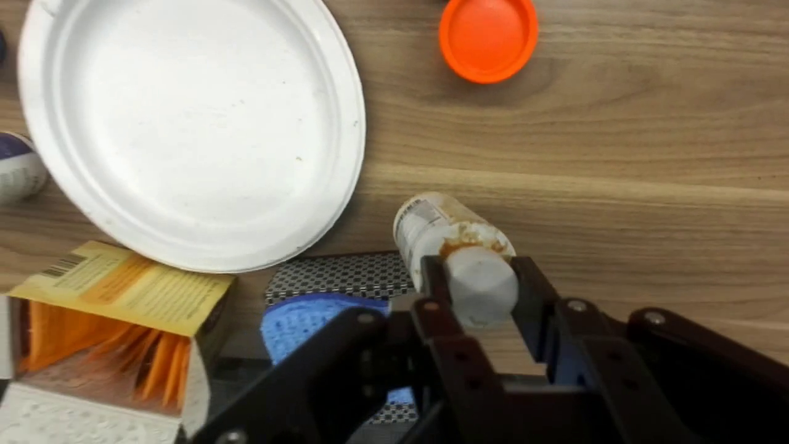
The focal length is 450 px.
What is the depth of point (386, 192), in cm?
32.4
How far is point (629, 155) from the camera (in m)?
0.31
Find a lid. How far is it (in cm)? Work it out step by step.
Location: (489, 26)
Edge pixels: (439, 41), (535, 41)
Size in the image = 535 - 439 = 96 px
Actual size ≈ 5.0 cm
Depth = focal length × actual size / size in the image = 450 × 5.0 / 96 = 23.4 cm
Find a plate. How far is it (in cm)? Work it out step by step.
Location: (193, 102)
Edge pixels: (32, 136), (364, 136)
Size in the image = 364 - 32 = 332 px
Actual size ≈ 21.4 cm
Depth = focal length × actual size / size in the image = 450 × 21.4 / 332 = 29.0 cm
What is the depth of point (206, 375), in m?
0.27
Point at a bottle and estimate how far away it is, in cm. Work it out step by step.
Location: (23, 170)
Edge pixels: (24, 137), (24, 197)
Size in the image = 197 - 137 = 60 px
Actual size ≈ 4.1 cm
Depth = focal length × actual size / size in the image = 450 × 4.1 / 60 = 30.7 cm
